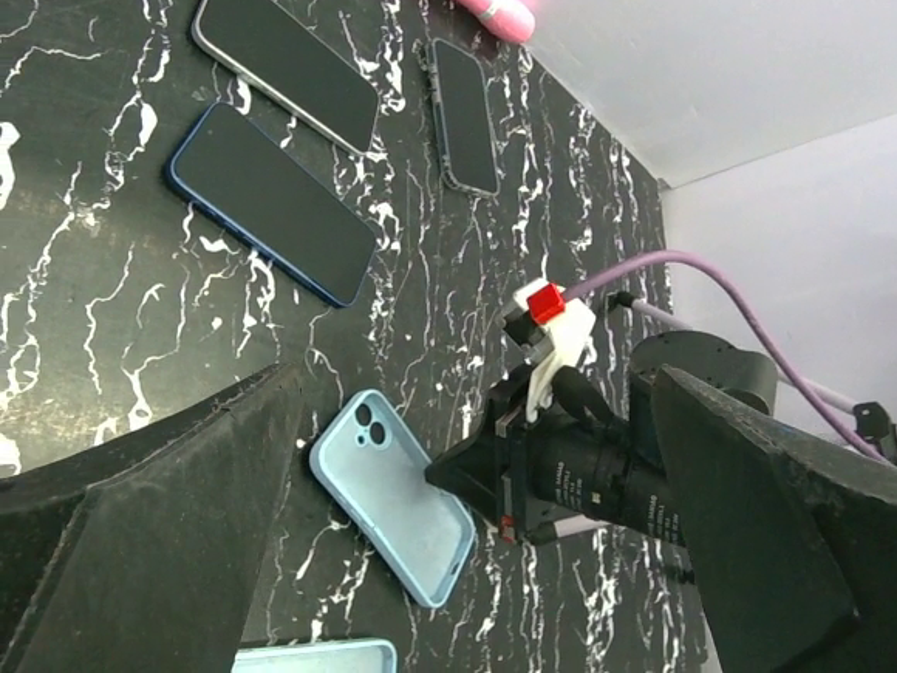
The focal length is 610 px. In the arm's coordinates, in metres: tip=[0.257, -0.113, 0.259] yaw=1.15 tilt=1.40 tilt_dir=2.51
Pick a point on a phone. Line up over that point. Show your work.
Phone: pixel (242, 27)
Spot straight below the gripper: (86, 469)
Offset right in the picture ≈ 0.015 m
Offset up in the picture ≈ 0.293 m
Picture right, in the arm's axes = (cos(yaw), sin(yaw)) = (cos(1.15), sin(1.15)) = (0.408, 0.913)
Picture up, in the arm's axes = (-sin(yaw), cos(yaw)) = (-0.913, 0.408)
Move = offset right · picture right + offset up · picture up = 0.015 · (0.408, 0.913) + 0.293 · (-0.913, 0.408) = (-0.261, 0.133) m
Goal = tip + move = (0.257, -0.113) + (-0.261, 0.133) = (-0.004, 0.020) m
Length of the move = √((-0.261)² + 0.133²) = 0.293 m
Lined up already (within 0.02 m)? 0.293 ≥ 0.02, so no
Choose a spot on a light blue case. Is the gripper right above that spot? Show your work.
Light blue case: pixel (421, 529)
Spot straight below the gripper: (86, 469)
Offset right in the picture ≈ 0.226 m
Offset up in the picture ≈ -0.013 m
Picture right, in the arm's axes = (cos(yaw), sin(yaw)) = (cos(1.15), sin(1.15)) = (0.408, 0.913)
Picture up, in the arm's axes = (-sin(yaw), cos(yaw)) = (-0.913, 0.408)
Move = offset right · picture right + offset up · picture up = 0.226 · (0.408, 0.913) + (-0.013) · (-0.913, 0.408) = (0.104, 0.201) m
Goal = tip + move = (0.257, -0.113) + (0.104, 0.201) = (0.361, 0.088) m
Length of the move = √(0.104² + 0.201²) = 0.226 m
Lined up (within 0.02 m)? 0.226 ≥ 0.02, so no
